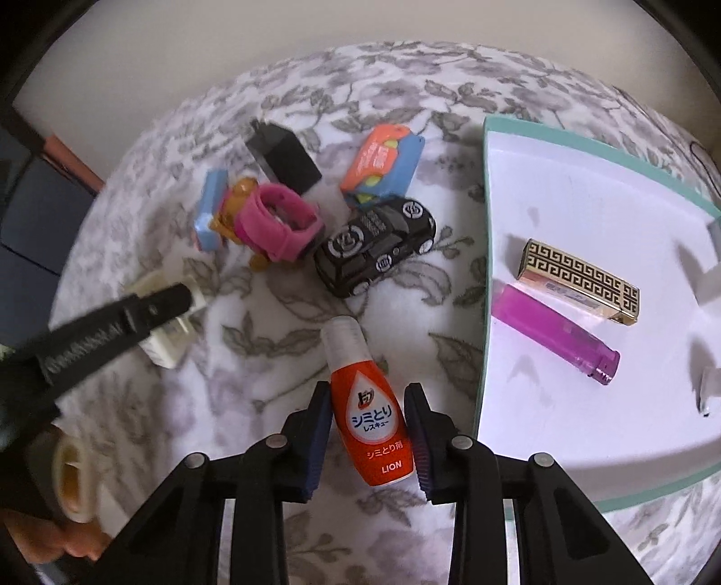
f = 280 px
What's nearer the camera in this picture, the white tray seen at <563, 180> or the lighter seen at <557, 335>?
The lighter.
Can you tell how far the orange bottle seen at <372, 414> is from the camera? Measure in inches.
4.0 inches.
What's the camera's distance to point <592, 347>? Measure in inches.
4.2 inches.
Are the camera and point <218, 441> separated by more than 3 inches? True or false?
True.
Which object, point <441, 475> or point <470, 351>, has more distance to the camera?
Point <470, 351>.
